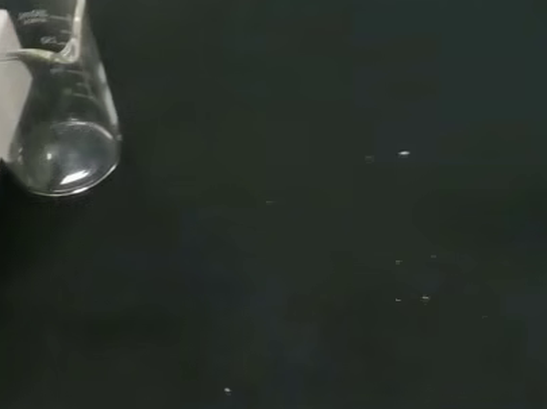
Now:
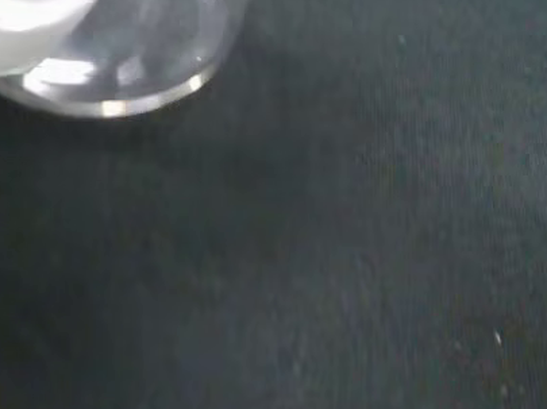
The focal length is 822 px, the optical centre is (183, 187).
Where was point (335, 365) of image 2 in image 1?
[153, 267]
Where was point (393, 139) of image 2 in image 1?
[183, 185]
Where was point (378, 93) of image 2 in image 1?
[180, 167]
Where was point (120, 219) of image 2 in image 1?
[81, 233]
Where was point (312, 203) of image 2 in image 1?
[150, 215]
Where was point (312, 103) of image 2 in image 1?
[153, 176]
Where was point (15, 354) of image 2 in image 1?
[49, 280]
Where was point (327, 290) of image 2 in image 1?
[152, 244]
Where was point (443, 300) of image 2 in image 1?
[193, 240]
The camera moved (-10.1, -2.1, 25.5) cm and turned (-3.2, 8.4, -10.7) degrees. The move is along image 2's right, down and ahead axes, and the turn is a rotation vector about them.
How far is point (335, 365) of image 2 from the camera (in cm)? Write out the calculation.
In image 1: (153, 267)
Lens distortion: small
With the camera's turn undone = (153, 267) rotated by (3.2, -8.4, 10.7) degrees = (21, 204)
Shift in x = 21 - 335 = -314 px
Pixels from centre = 21 - 183 = -162 px
Depth = (focal length * move right - pixels from centre * move ahead) / shift = (822 * (-10.1) - (-162) * 25.5) / (-314) = (-8302.2 - (-4131)) / (-314) = -4171.2 / (-314) = 13.3 cm
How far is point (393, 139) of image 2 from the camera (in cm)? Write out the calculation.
In image 1: (183, 185)
Lens distortion: small
With the camera's turn undone = (183, 185) rotated by (3.2, -8.4, 10.7) degrees = (67, 128)
Shift in x = 67 - 393 = -326 px
Pixels from centre = 67 - 183 = -116 px
Depth = (focal length * move right - pixels from centre * move ahead) / shift = (822 * (-10.1) - (-116) * 25.5) / (-326) = (-8302.2 - (-2958)) / (-326) = -5344.2 / (-326) = 16.4 cm
